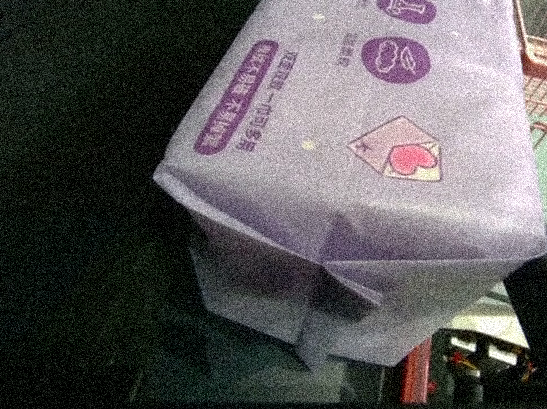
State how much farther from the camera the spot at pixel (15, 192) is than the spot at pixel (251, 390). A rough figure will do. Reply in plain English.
Around 47mm, I think.
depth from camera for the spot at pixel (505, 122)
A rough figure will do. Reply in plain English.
About 93mm from the camera.
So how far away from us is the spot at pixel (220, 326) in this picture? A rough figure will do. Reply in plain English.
Approximately 163mm.
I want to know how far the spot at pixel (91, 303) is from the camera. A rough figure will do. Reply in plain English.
Close to 80mm.
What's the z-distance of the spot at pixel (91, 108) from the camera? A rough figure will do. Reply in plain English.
About 229mm.
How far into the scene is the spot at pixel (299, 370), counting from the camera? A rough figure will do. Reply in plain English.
The spot at pixel (299, 370) sits about 152mm away.
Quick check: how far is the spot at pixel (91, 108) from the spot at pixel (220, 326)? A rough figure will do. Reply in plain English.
Roughly 152mm.
